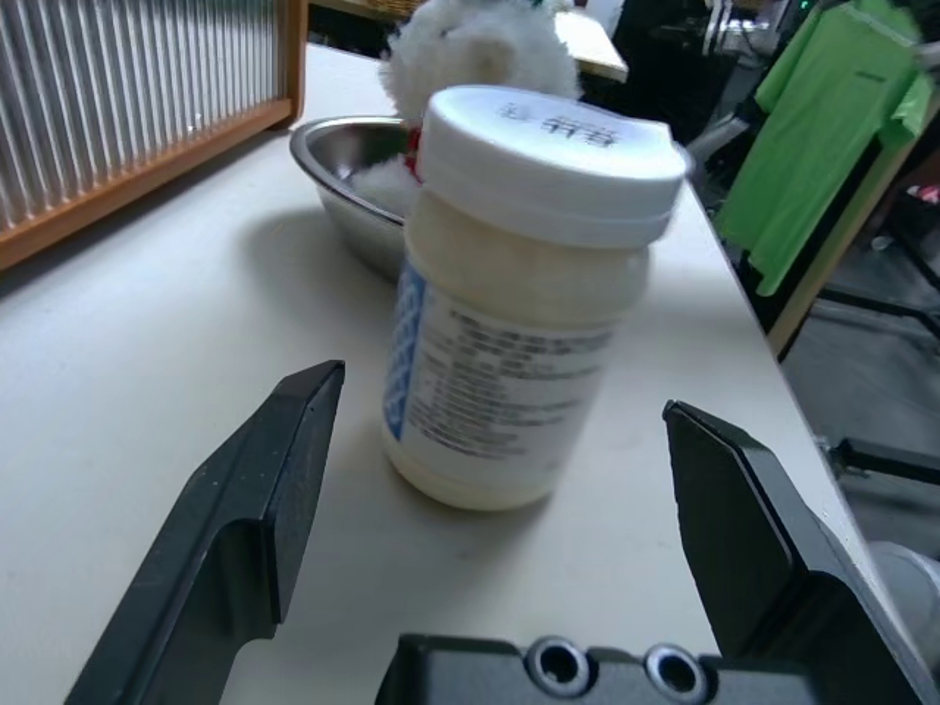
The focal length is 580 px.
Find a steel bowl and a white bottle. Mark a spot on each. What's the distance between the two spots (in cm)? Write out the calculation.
Steel bowl: at (334, 147), depth ~ 28.0 cm
White bottle: at (550, 191), depth ~ 11.2 cm
Offset across the image ~ 10.7 cm
Depth offset = 28.0 - 11.2 = 16.8 cm
Distance = sqrt(offset across the image**2 + depth offset**2) = sqrt(10.7**2 + 16.8**2) = 19.9 cm
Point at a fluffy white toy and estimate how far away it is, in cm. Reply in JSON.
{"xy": [456, 43], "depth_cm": 20.7}
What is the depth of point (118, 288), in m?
0.22
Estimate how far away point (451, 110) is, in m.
0.12
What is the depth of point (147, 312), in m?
0.21
